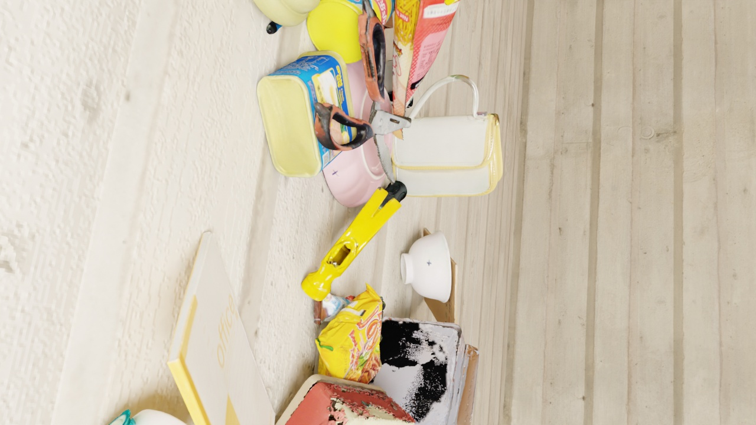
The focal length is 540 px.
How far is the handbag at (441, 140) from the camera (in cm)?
80.2
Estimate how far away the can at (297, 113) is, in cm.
51.6
